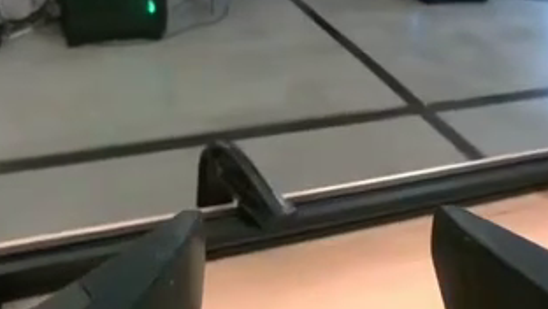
Q1. I'm trying to tell which is farther from the camera, point (274,35) or point (290,109).
A1. point (274,35)

Q2. Please report the distance between the lens and point (21,41).
A2. ~2.47 m

Q3. From the camera's point of view, is point (143,160) more than 0.9 m away? Reply YES or NO.
A3. YES

Q4. Depth-wise, which is further back, point (280,162) or point (336,2)?
A4. point (336,2)

Q5. Estimate the camera's range to point (348,118).
A5. ~2.04 m

